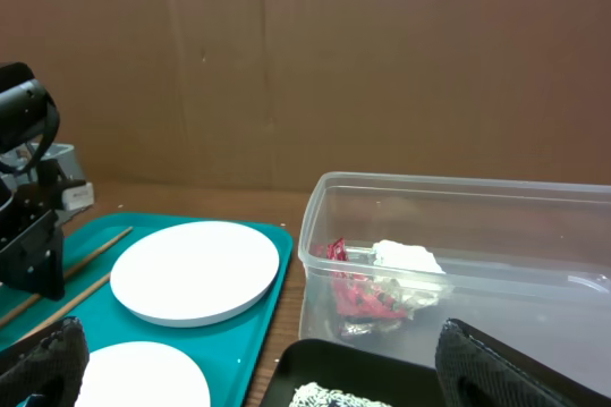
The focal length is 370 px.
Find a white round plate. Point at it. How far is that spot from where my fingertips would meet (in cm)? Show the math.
Where the fingertips would meet: pixel (259, 337), depth ~ 9.5 cm
White round plate: pixel (193, 273), depth ~ 41.8 cm
Forward = object depth - fingertip depth = 41.8 - 9.5 = 32.3 cm
Right of the fingertips ~ -7.5 cm
Down from the fingertips ~ 4.6 cm
Total distance = sqrt(forward**2 + right**2 + down**2) = sqrt(32.3**2 + (-7.5)**2 + 4.6**2) = 33.5 cm
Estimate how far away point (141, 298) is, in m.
0.378
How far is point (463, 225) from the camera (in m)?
0.404
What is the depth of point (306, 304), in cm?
36.3
